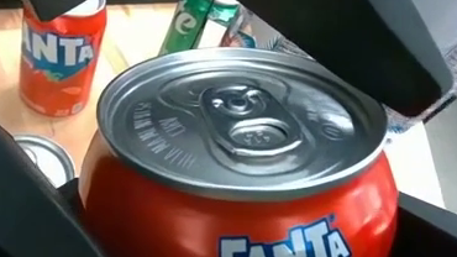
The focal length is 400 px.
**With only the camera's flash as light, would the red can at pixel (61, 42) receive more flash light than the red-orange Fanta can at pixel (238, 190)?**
No

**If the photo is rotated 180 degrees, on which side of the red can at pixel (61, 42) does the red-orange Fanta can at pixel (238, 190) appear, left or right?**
Left

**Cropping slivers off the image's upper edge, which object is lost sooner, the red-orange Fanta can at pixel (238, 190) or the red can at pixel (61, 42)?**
The red can

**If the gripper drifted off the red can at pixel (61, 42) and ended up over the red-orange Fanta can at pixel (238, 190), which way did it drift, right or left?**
Right

